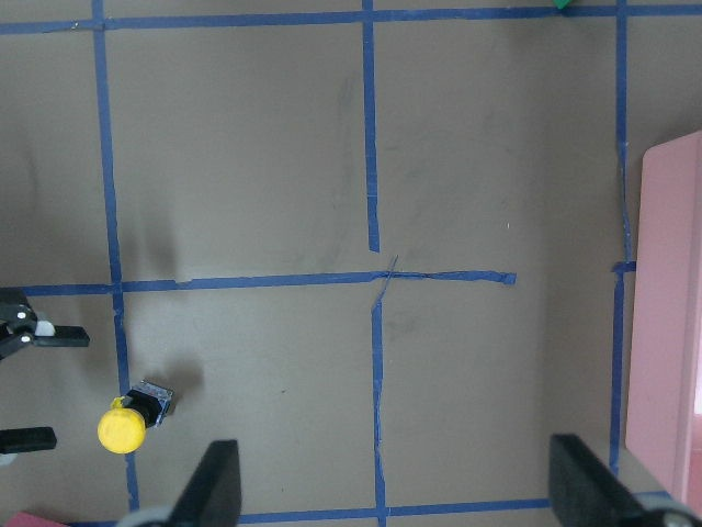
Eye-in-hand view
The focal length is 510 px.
| farthest of the spot at pixel (172,335) and the spot at pixel (683,186) | The spot at pixel (172,335). |
| the spot at pixel (228,280) range from camera | 48.0 cm. |
| estimated depth of the spot at pixel (554,346) | 49.5 cm. |
| viewer distance to the spot at pixel (370,484) | 50.2 cm. |
